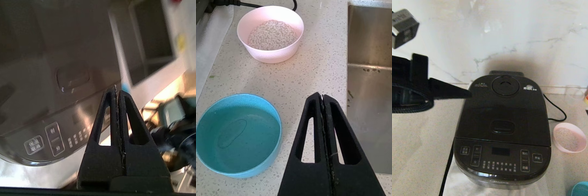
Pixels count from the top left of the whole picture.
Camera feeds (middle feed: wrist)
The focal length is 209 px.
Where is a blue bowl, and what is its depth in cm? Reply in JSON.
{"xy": [238, 134], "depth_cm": 32.7}
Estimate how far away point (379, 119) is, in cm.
46.9
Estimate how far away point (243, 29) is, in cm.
41.9
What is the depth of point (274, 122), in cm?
33.0
